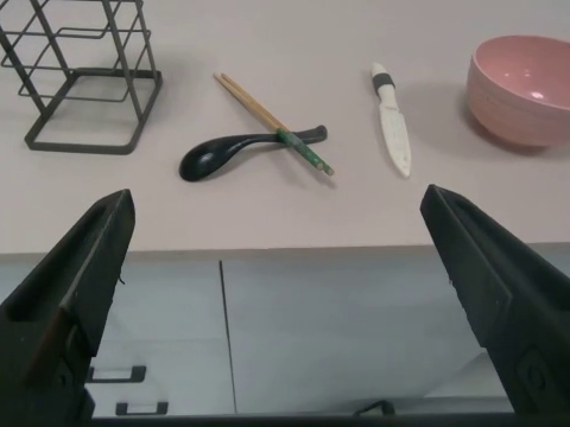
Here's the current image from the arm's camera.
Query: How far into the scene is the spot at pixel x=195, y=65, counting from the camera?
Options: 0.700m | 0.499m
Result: 0.499m
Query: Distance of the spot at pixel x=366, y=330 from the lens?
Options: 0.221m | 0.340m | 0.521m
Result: 0.521m
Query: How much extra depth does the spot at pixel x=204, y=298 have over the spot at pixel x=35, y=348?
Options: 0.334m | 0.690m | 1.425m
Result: 0.334m
